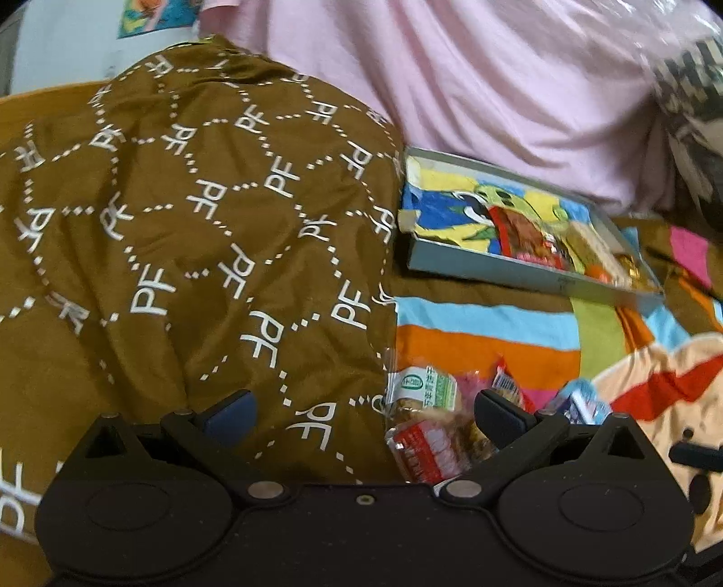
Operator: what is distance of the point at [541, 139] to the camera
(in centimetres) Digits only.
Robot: 46
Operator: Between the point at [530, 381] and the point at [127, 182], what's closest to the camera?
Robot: point at [127, 182]
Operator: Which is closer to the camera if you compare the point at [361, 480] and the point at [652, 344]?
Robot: point at [361, 480]
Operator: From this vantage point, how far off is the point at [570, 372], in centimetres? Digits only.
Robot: 28
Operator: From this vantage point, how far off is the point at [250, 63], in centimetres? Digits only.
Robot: 27
